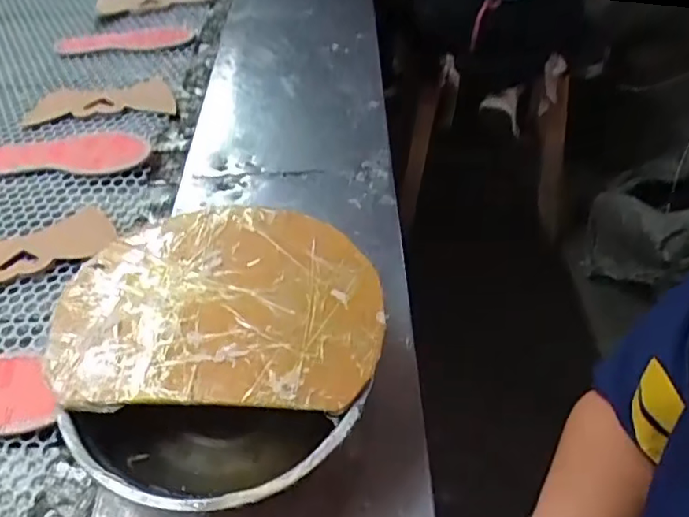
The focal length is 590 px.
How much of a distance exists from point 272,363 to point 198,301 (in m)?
0.083

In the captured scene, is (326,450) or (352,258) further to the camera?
(352,258)

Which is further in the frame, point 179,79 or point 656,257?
point 656,257

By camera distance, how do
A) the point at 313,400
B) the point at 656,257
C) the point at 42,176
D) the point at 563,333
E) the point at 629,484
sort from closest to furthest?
the point at 629,484
the point at 313,400
the point at 42,176
the point at 656,257
the point at 563,333

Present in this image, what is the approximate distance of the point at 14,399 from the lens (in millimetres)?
477

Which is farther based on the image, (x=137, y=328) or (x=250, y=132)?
(x=250, y=132)

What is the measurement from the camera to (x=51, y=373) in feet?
1.309

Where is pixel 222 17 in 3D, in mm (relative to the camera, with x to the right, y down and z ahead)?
(-213, -420, 1021)

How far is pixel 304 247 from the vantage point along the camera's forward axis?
0.481m

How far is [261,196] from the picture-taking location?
0.650m

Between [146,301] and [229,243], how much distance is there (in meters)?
0.082

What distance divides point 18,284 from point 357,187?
1.200 feet

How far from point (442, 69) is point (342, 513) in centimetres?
114.0

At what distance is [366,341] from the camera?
0.414 meters

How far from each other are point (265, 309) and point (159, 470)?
13.8cm

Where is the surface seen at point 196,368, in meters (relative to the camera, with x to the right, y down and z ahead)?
(-0.101, 0.075, 0.398)

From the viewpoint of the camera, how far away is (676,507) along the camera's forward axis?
28.2 centimetres

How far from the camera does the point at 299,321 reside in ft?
1.383

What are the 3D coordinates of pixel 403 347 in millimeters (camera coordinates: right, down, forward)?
(48, 73, 494)

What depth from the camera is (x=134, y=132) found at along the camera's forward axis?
75.2 cm

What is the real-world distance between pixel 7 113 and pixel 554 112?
3.466 feet

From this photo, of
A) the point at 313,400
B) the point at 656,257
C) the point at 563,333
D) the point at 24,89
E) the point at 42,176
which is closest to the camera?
the point at 313,400

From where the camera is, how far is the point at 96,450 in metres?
0.378
